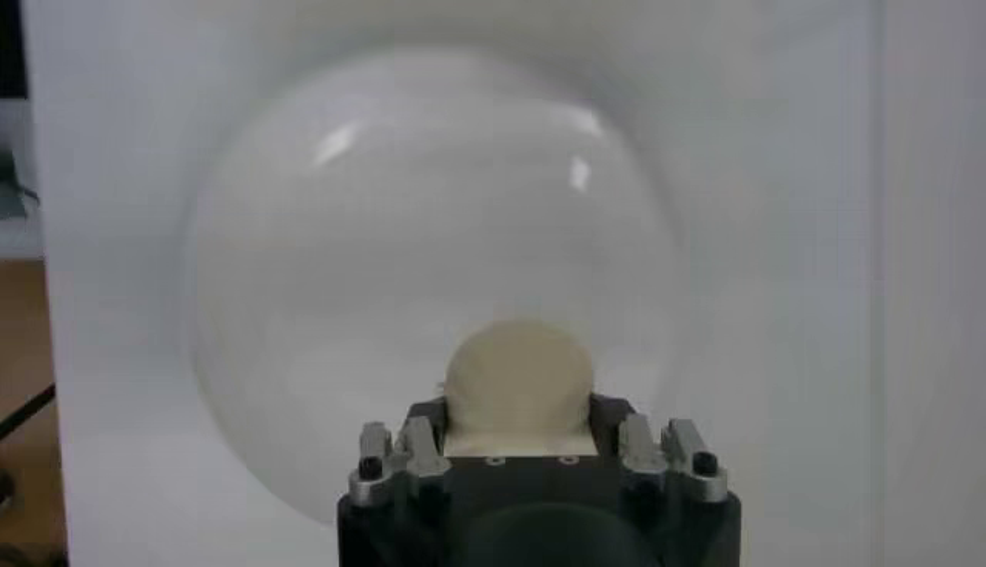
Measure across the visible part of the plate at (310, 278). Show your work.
Real size ≈ 30.4 cm
Edge pixels: (198, 338), (647, 188)
Size in the image = √((647 − 198)² + (338 − 188)²) = 473 px
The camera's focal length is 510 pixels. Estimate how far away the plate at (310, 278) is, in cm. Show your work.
Depth = focal length × real size ÷ size in the image = 510 × 30.4 ÷ 473 = 32.8 cm
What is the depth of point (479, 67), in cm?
32.2
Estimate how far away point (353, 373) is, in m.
0.331
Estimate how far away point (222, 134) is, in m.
0.313
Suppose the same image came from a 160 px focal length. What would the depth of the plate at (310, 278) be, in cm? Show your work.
Depth = focal length × real size ÷ size in the image = 160 × 30.4 ÷ 473 = 10.3 cm
